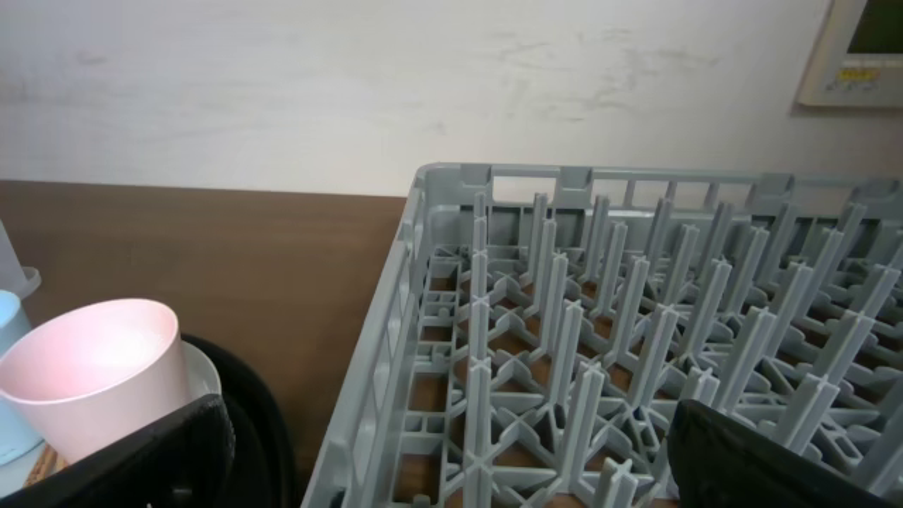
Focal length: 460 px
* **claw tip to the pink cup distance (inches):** 10.3
